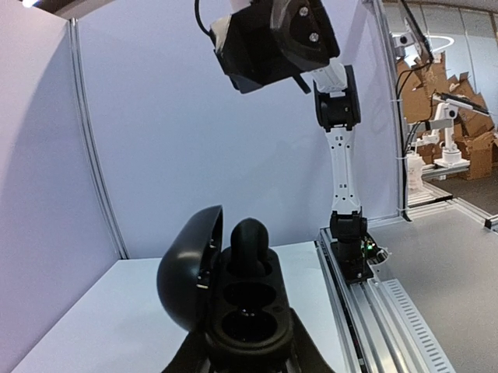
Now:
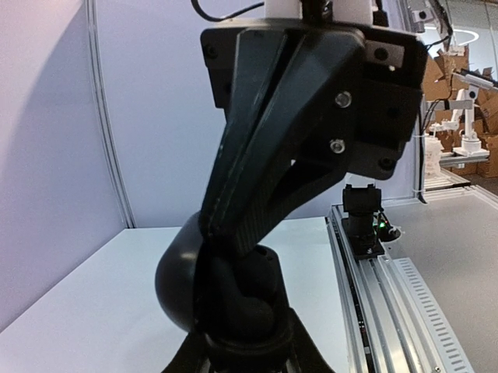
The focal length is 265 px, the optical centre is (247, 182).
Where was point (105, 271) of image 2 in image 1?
[105, 306]
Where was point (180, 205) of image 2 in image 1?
[171, 235]
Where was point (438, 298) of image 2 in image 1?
[426, 317]
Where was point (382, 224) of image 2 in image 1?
[370, 247]
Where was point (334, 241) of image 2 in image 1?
[325, 265]
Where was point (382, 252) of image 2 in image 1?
[371, 275]
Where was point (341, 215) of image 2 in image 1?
[329, 239]
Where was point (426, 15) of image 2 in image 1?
[407, 39]
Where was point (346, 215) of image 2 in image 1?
[335, 240]
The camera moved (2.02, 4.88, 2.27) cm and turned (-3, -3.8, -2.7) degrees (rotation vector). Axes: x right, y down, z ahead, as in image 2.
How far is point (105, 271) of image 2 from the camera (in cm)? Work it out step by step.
Same point in image 1: (105, 306)
Lens distortion: too large to triangulate
Depth ≈ 61.4 cm
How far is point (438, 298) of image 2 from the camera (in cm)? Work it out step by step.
Same point in image 1: (426, 317)
Lens distortion: too large to triangulate
Depth ≈ 33.7 cm
